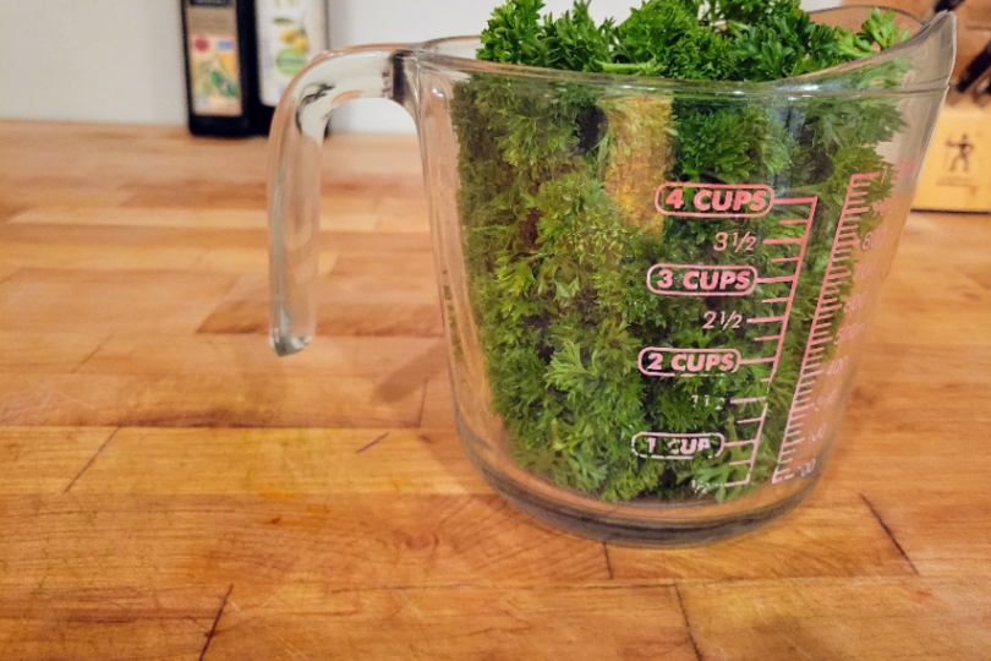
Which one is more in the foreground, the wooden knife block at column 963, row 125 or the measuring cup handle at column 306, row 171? It looks like the measuring cup handle is nearer.
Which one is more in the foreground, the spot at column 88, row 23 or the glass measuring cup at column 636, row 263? It looks like the glass measuring cup at column 636, row 263 is nearer.
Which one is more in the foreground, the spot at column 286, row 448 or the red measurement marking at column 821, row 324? It looks like the red measurement marking at column 821, row 324 is nearer.
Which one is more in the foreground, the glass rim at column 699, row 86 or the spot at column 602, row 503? It looks like the glass rim at column 699, row 86 is nearer.
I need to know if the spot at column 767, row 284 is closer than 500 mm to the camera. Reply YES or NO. YES
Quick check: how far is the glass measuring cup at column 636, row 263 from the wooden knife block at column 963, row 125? It's about 47.0 cm.
